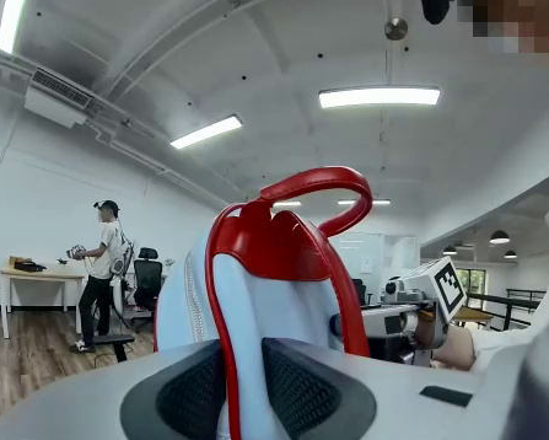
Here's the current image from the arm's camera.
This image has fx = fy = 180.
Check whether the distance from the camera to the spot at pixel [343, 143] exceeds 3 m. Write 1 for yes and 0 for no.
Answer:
1
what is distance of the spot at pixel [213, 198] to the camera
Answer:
Estimated at 4.79 m.
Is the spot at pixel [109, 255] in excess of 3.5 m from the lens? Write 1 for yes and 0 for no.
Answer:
0
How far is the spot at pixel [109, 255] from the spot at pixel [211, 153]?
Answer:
Estimated: 3.66 m.
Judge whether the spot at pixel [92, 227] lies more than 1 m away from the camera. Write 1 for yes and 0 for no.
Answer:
1
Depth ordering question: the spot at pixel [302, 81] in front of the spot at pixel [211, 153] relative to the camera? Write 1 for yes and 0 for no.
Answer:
1
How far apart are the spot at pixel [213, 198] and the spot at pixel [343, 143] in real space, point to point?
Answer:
It comes to 3.44 m.
